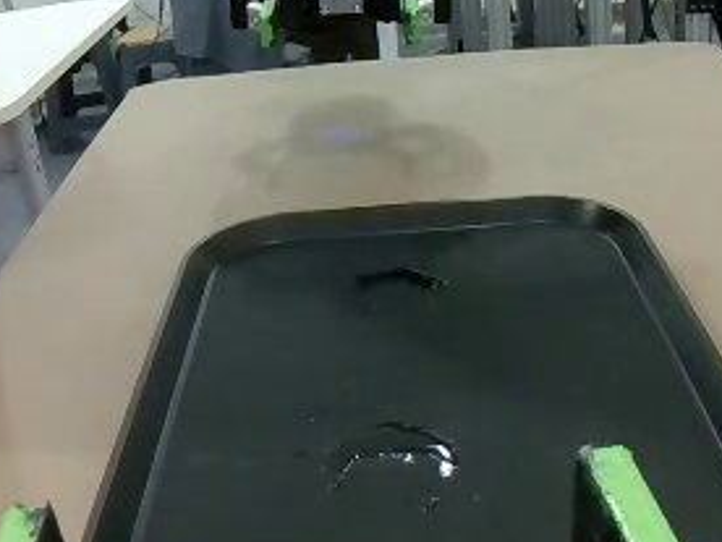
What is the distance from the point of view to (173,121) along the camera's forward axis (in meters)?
0.819

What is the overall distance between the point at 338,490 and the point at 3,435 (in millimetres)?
168

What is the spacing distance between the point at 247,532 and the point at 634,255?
0.928 ft

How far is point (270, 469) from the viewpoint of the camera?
39.4 centimetres

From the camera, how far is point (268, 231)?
22.91 inches

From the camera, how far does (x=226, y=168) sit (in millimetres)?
709

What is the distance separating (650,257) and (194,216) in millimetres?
304

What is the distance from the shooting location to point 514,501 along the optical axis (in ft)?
1.205

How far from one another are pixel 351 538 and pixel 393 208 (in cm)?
27.3

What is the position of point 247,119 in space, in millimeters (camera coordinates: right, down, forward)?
(-98, -131, 804)

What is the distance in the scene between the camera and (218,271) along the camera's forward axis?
556 millimetres

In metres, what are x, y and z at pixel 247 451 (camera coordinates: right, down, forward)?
(-0.049, 0.079, 0.406)

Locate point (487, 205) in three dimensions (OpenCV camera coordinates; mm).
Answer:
(79, -40, 581)

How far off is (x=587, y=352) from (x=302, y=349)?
0.469 ft

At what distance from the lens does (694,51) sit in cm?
90.0

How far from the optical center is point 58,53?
1.065 m

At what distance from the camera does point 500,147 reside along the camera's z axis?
0.701 m
